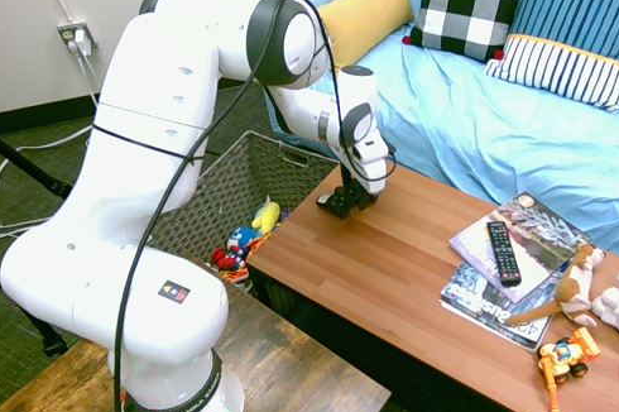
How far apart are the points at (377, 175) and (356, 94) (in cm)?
18.8
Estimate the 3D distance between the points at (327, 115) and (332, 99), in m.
0.041
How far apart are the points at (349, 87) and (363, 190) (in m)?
0.269
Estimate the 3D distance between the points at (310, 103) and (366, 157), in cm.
16.7
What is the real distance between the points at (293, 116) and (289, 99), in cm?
5.0
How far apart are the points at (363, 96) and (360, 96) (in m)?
0.009
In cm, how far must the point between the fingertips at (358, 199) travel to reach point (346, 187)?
4.2
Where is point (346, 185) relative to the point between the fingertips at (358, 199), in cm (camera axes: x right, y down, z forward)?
-2.8, -3.4, 0.6
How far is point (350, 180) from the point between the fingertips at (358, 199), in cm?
5.0
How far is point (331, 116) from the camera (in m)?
0.981
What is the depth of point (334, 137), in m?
0.992
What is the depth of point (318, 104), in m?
0.995
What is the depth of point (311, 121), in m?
0.994
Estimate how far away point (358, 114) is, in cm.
98.6
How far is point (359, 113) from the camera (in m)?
0.989
